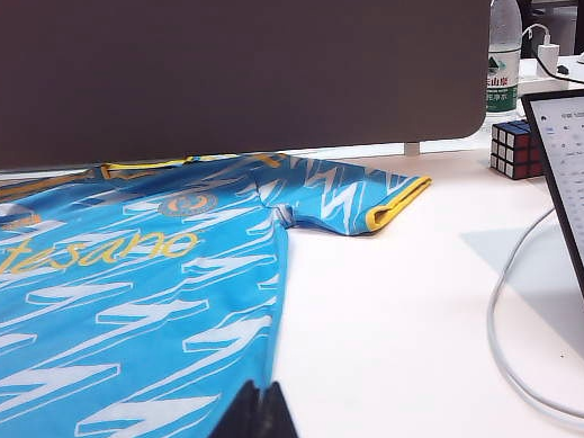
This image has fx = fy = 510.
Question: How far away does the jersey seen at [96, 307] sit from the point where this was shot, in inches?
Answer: 18.2 in

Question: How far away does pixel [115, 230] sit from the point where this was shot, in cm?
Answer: 61.0 cm

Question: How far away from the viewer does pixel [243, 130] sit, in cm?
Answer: 75.1 cm

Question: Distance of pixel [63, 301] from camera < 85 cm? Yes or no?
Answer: yes

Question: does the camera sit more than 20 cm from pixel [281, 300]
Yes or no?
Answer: yes

